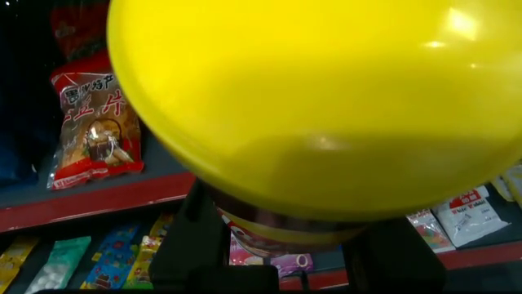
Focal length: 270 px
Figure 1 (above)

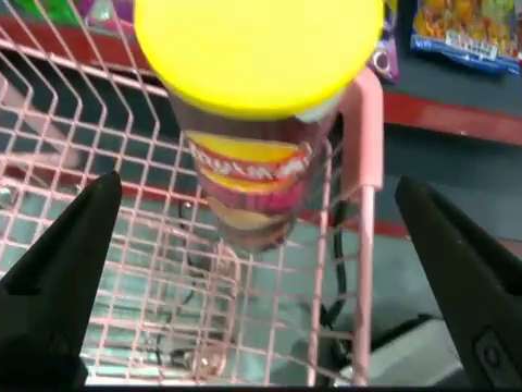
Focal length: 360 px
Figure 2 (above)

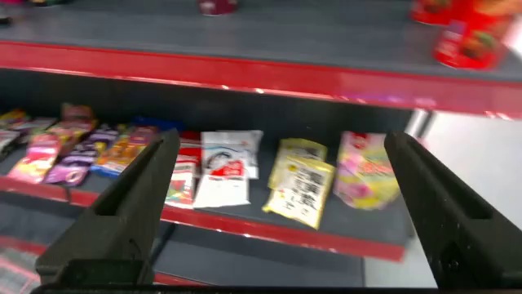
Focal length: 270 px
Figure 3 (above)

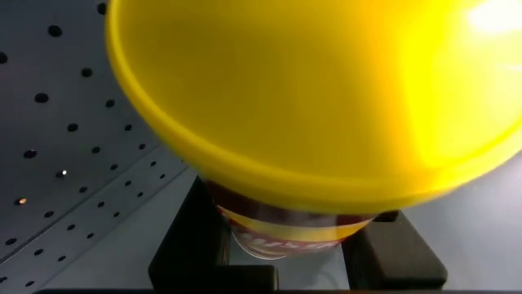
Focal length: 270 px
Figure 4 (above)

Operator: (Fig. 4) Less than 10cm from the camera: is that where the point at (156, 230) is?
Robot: no
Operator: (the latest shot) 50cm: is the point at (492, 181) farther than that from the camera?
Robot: no
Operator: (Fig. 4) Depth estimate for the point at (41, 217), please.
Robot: 19.1cm
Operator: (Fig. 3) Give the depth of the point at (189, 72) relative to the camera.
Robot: 37.1cm
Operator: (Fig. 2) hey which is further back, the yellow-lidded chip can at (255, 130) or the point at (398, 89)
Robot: the point at (398, 89)
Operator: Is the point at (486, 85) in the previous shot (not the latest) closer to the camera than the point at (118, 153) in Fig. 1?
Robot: yes
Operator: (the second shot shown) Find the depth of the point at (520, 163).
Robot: 100.9cm
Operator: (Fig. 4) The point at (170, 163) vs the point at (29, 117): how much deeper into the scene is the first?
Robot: 9.8cm
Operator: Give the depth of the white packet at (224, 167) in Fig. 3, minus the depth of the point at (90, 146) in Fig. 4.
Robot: 51.9cm
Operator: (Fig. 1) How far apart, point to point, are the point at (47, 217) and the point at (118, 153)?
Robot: 17.1cm
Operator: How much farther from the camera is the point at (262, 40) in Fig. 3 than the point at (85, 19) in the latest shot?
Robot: 23.8cm
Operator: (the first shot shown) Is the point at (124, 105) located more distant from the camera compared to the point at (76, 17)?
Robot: no
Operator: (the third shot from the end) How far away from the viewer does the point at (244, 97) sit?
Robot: 10.0cm
